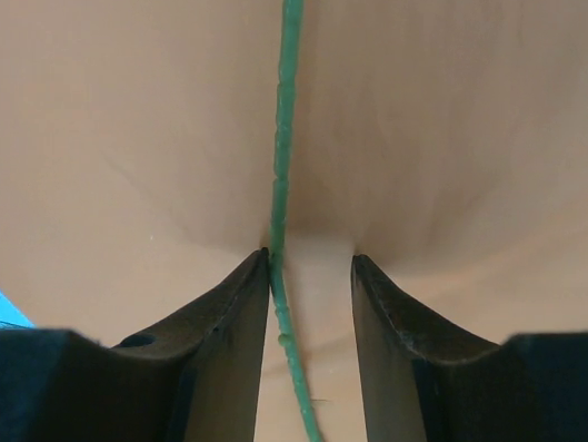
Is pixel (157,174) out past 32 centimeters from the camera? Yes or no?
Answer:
No
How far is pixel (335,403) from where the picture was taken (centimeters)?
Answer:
The camera is 18.2 centimeters from pixel (335,403).
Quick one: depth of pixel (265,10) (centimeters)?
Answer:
Depth: 11.2 centimeters.
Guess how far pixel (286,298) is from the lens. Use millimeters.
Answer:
Estimated at 156 millimeters.
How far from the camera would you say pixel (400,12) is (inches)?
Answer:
4.3 inches.
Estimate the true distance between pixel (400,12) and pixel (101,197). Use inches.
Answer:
It's about 4.1 inches.
